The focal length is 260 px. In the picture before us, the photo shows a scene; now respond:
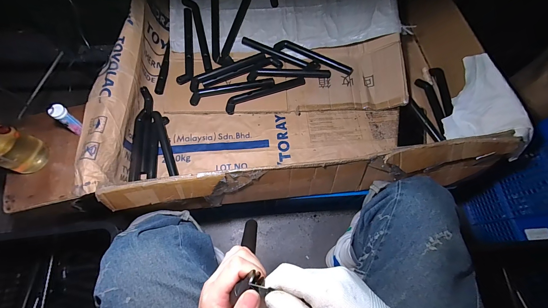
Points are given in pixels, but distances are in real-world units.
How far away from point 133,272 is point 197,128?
429 millimetres

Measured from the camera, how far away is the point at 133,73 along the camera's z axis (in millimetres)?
642

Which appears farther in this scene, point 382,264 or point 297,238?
point 297,238

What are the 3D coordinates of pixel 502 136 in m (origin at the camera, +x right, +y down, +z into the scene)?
(0.493, -0.038, 0.549)

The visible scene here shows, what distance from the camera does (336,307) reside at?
0.202 meters

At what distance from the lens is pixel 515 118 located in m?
0.549

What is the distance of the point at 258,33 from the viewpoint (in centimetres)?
79.1

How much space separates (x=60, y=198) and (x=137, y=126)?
0.249 meters

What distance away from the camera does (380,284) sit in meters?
0.430

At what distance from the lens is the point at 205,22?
2.556 ft

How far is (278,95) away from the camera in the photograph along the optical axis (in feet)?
2.454

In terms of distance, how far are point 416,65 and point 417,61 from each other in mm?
15

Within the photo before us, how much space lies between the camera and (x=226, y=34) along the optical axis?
777 mm

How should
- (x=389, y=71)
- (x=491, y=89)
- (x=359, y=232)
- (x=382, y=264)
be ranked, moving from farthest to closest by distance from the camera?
1. (x=389, y=71)
2. (x=491, y=89)
3. (x=359, y=232)
4. (x=382, y=264)

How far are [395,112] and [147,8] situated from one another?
78.2cm

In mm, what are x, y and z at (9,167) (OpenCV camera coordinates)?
(-635, 32, 613)

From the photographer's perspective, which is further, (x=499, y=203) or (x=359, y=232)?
(x=499, y=203)

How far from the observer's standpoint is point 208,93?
72.2 cm

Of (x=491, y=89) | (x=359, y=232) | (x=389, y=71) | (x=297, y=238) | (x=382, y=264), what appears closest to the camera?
(x=382, y=264)

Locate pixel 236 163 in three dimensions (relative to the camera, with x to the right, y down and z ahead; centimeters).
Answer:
(-10.0, 2.6, 67.9)

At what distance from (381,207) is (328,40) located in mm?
525

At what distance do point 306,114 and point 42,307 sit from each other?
2.787ft
